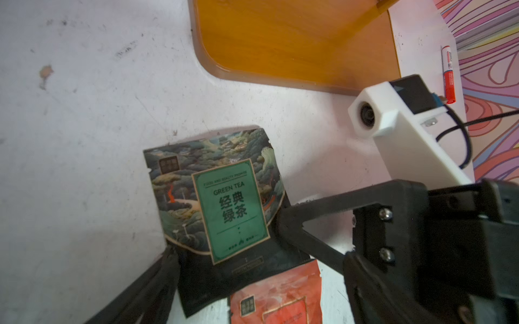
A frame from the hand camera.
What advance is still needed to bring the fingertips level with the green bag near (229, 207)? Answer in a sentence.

The forward offset of the green bag near (229, 207) from the gripper's fingertips along the gripper's axis is 0.9 in.

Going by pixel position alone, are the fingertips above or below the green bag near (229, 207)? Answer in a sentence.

The fingertips appear below the green bag near (229, 207) in the photo.

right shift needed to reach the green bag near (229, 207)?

No.

